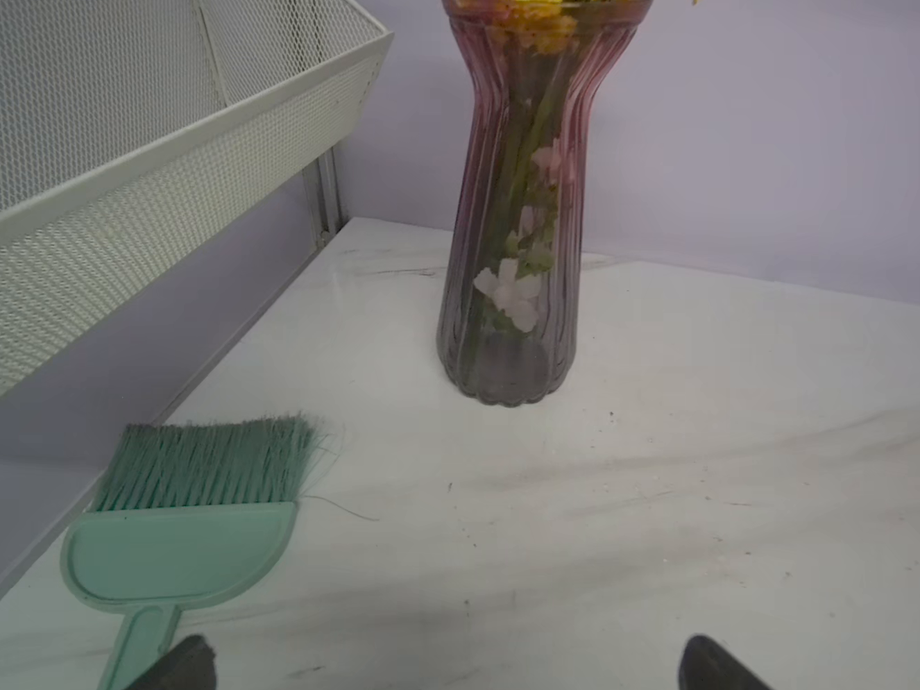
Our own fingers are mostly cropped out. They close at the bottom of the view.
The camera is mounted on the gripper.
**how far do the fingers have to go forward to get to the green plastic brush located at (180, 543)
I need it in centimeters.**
13

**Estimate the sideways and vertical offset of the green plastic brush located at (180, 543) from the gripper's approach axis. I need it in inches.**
left by 6 / down by 4

